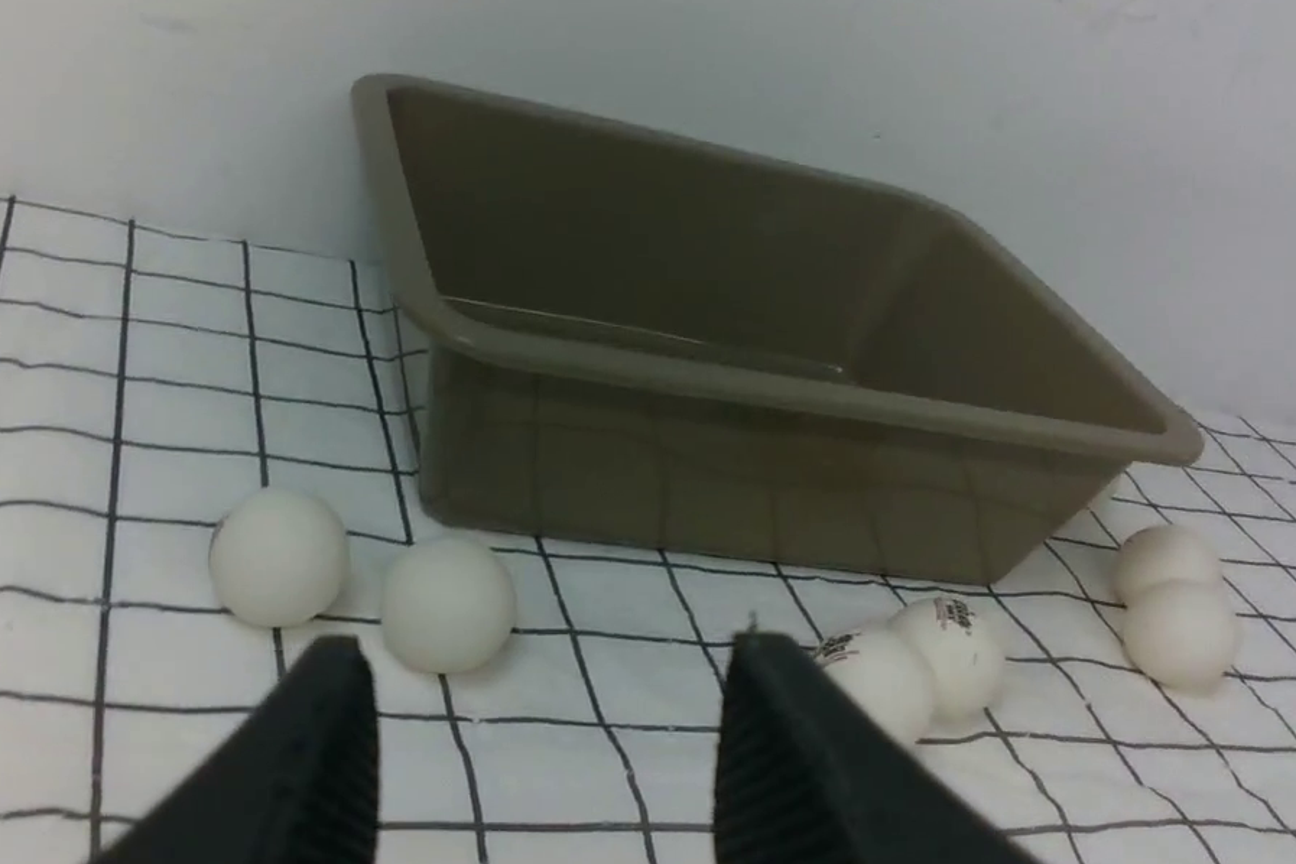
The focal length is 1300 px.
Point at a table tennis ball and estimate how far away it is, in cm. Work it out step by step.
Position in the image: (281, 541)
Endpoints: (210, 557), (347, 557)
Size in the image = 347 - 210 = 137 px
Physical size ≈ 3.8 cm
Distance from the camera = focal length * physical size / size in the image = 1300 * 3.8 / 137 = 36.1 cm
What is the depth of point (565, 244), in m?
0.574
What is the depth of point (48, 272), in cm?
50.5
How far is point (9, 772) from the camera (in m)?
0.312
